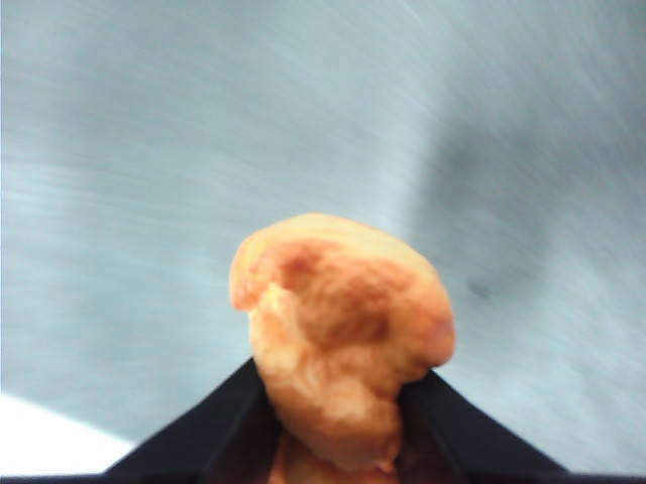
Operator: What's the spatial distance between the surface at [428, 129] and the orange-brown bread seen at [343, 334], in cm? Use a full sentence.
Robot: The direct distance between the surface at [428, 129] and the orange-brown bread seen at [343, 334] works out to 13.2 cm.
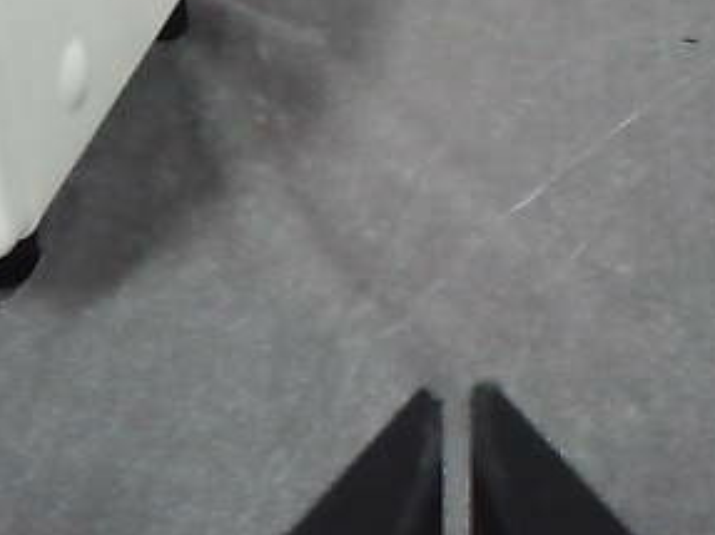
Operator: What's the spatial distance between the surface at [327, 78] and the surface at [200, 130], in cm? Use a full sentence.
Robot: The direct distance between the surface at [327, 78] and the surface at [200, 130] works out to 5.4 cm.
